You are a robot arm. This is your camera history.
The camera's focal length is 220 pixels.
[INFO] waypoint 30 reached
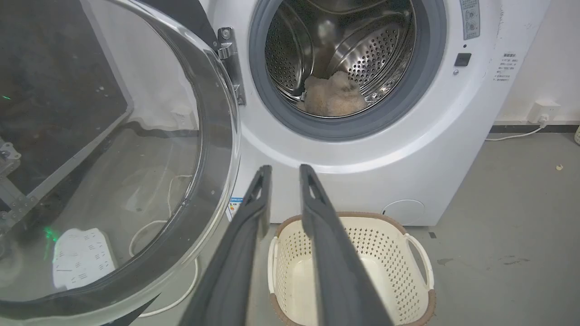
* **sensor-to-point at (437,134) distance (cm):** 44.6
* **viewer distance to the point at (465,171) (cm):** 49.6
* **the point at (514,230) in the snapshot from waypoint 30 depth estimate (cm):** 62.5
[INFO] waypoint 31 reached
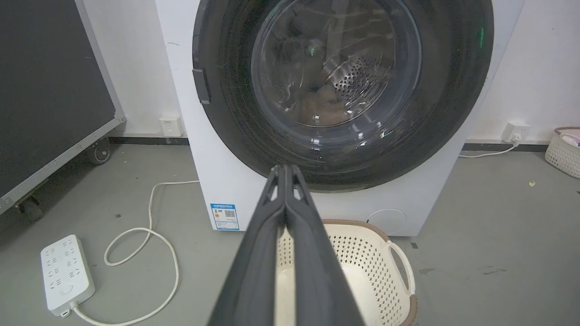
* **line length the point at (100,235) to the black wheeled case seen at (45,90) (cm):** 52.7
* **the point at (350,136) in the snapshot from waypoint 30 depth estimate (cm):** 48.7
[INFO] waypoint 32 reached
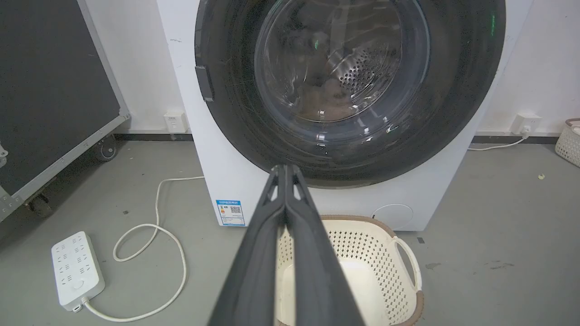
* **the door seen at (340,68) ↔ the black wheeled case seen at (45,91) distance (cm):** 94.9
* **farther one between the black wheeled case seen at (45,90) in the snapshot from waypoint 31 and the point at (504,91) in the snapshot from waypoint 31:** point at (504,91) in the snapshot from waypoint 31
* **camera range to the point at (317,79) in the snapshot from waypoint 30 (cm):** 72.7
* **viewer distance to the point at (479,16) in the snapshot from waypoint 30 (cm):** 33.1
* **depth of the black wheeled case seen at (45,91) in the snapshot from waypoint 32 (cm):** 69.3
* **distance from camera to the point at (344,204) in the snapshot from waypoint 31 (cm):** 58.4
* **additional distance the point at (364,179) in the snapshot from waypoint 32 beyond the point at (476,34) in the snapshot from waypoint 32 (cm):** 16.6
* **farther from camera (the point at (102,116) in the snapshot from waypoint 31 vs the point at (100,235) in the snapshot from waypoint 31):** point at (102,116) in the snapshot from waypoint 31
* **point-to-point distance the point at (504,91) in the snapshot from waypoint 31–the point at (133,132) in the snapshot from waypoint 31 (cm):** 177.6
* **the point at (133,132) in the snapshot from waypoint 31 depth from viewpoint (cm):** 114.3
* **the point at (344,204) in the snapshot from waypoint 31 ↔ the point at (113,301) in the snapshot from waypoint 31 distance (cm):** 63.1
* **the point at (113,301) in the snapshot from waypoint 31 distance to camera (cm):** 52.9
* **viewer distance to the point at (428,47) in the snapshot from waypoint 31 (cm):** 35.2
